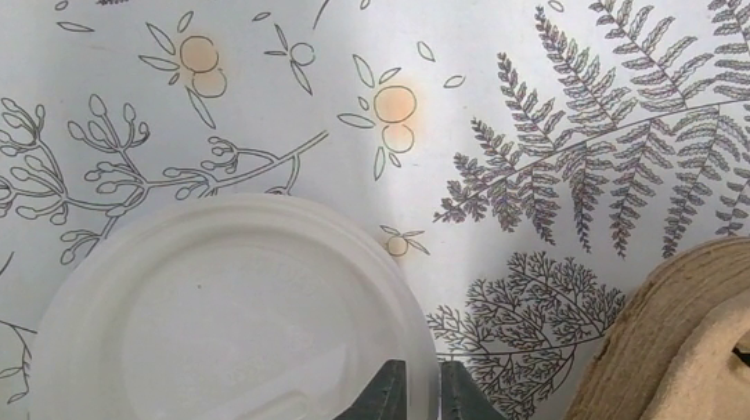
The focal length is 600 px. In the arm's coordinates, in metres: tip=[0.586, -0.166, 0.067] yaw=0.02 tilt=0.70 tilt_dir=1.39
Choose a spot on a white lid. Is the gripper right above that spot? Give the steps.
White lid: pixel (226, 325)
Where the gripper would land: (407, 327)
Gap right in the picture ≈ -0.055 m
Gap up in the picture ≈ 0.002 m
Picture right, in the arm's axes = (cos(yaw), sin(yaw)) = (cos(0.02), sin(0.02)) = (1.000, 0.020)
Picture up, in the arm's axes = (-sin(yaw), cos(yaw)) = (-0.020, 1.000)
Move = gap right × picture right + gap up × picture up = -0.055 × (1.000, 0.020) + 0.002 × (-0.020, 1.000) = (-0.055, 0.001) m
Target = tip + move = (0.586, -0.166) + (-0.055, 0.001) = (0.531, -0.165) m
Length of the move = √((-0.055)² + 0.001²) = 0.055 m
Lined up (within 0.02 m)? 0.055 ≥ 0.02, so no
